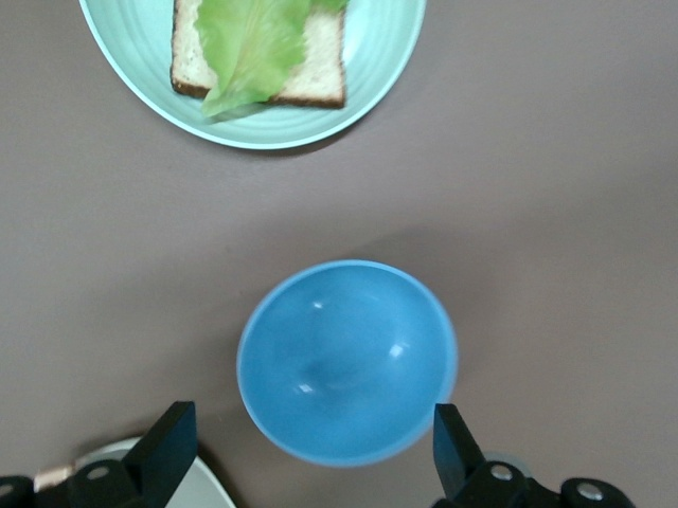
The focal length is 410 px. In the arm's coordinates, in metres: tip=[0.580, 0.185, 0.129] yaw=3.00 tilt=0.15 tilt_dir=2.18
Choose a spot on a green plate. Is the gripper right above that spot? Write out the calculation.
Green plate: at (364, 90)
Spot straight below the gripper: (309, 319)
Error right in the picture ≈ 0.040 m
Error up in the picture ≈ 0.147 m
Picture right, in the arm's axes = (cos(yaw), sin(yaw)) = (cos(3.00), sin(3.00)) = (-0.990, 0.141)
Picture up, in the arm's axes = (-sin(yaw), cos(yaw)) = (-0.141, -0.990)
Move = error right * picture right + error up * picture up = 0.040 * (-0.990, 0.141) + 0.147 * (-0.141, -0.990) = (-0.060, -0.140) m
Goal = tip + move = (0.580, 0.185) + (-0.060, -0.140) = (0.520, 0.045) m
Length of the move = sqrt((-0.060)^2 + (-0.140)^2) = 0.152 m
Lined up (within 0.02 m)? 0.152 >= 0.02, so no
